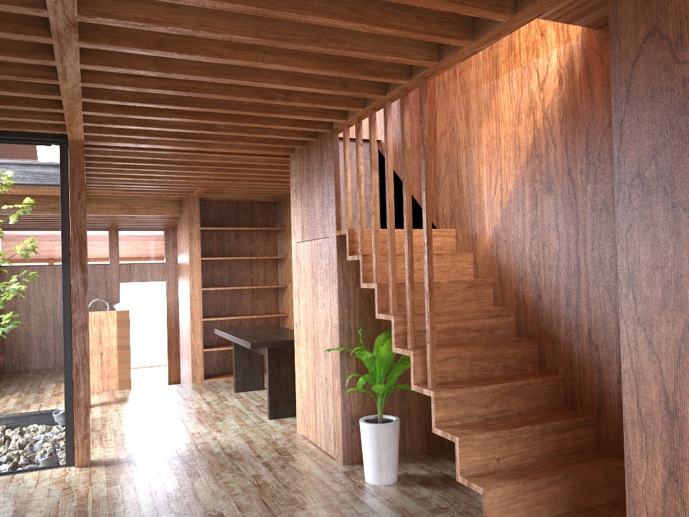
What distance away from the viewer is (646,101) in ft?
5.88

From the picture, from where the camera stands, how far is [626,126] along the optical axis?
1860 mm

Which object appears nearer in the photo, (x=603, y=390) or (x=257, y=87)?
(x=603, y=390)

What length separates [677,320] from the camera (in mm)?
1713

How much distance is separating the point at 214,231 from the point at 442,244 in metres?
4.45

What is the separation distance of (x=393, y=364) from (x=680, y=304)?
90.3 inches

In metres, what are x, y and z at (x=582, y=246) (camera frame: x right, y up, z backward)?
(1.20, 0.08, -3.14)

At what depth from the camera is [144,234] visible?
9.59m

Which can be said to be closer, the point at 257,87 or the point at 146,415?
the point at 257,87

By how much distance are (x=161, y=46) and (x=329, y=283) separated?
6.73ft

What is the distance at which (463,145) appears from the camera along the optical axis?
13.5ft

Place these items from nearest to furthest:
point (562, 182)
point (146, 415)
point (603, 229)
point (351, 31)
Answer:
point (351, 31)
point (603, 229)
point (562, 182)
point (146, 415)

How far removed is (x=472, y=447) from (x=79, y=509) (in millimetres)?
2277

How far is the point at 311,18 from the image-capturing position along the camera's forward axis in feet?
7.57

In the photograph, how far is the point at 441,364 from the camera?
320cm

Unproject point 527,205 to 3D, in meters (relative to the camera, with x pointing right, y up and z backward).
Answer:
(1.02, 0.33, -3.53)

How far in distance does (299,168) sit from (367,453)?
226 cm

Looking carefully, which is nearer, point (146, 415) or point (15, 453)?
point (15, 453)

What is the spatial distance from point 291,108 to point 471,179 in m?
1.29

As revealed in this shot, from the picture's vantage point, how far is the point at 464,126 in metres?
4.09

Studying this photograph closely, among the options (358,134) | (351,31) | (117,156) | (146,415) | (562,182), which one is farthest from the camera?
(146,415)

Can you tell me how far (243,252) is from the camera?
8.02 m

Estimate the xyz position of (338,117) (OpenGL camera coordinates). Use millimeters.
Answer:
(-104, 932, -3848)
